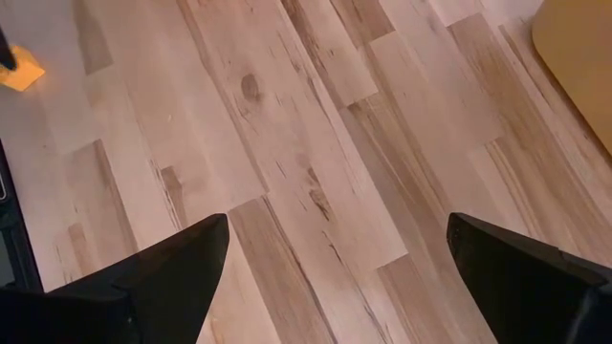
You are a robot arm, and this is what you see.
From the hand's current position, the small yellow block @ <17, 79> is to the left.
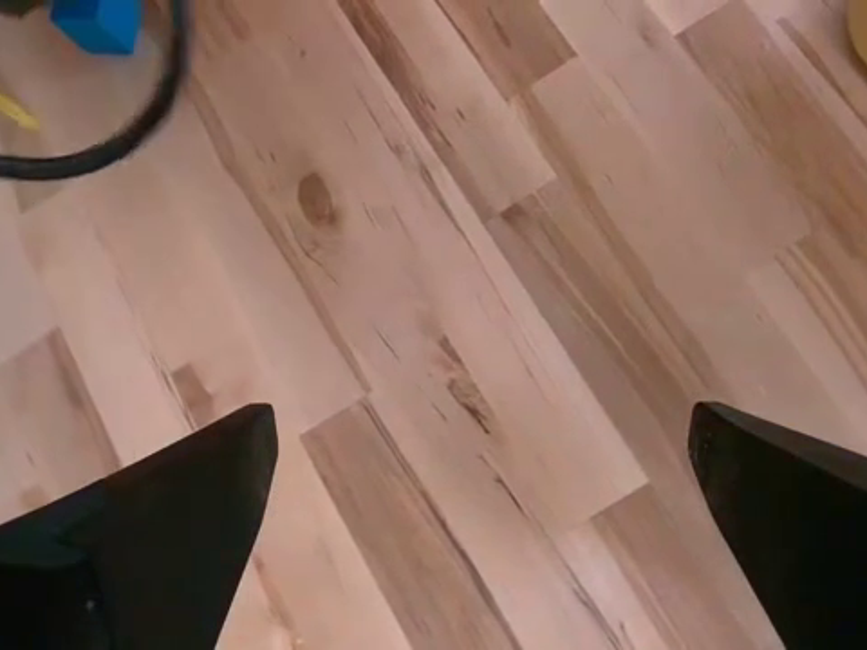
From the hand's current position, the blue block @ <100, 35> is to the left.
